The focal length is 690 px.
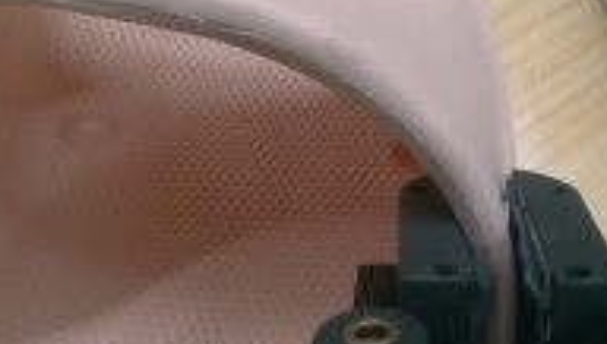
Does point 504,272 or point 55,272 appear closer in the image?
point 504,272

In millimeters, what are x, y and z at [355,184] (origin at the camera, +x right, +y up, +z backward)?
(11, -3, -140)

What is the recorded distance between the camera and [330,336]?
2.81 inches

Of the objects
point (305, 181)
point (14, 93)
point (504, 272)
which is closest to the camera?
point (504, 272)

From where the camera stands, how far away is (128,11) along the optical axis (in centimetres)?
7.8

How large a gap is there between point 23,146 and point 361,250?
0.06 m

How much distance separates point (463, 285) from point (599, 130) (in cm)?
11.8

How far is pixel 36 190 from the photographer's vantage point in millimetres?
121

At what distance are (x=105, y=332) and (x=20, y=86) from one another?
4.2cm

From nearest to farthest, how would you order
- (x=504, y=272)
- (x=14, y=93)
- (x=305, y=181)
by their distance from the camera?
1. (x=504, y=272)
2. (x=14, y=93)
3. (x=305, y=181)

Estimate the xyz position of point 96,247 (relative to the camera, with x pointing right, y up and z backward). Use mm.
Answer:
(-34, -13, -124)

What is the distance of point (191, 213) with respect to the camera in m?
0.14

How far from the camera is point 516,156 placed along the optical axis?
0.556ft

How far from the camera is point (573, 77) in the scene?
0.18 metres

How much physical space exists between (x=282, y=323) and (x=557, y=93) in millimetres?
103

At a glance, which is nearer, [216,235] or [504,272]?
[504,272]

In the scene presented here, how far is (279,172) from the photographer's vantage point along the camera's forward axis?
141mm

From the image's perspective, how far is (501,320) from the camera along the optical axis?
0.286 feet

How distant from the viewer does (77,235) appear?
0.403 feet

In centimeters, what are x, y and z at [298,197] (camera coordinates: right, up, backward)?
(0.0, -0.5, -14.2)

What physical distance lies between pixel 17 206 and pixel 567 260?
86 millimetres
